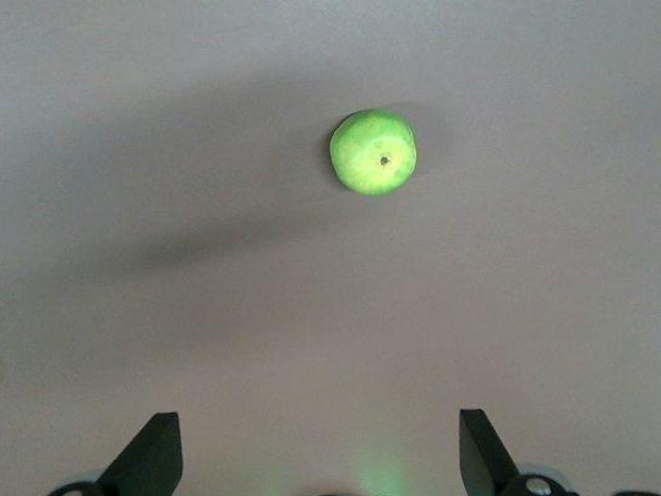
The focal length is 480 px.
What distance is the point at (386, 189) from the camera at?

43.0 cm.

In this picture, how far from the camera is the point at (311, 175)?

48.6 cm.

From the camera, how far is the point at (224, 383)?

58.6 cm.

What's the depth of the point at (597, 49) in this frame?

44.8 cm.

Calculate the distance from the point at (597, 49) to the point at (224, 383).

55.0 cm.

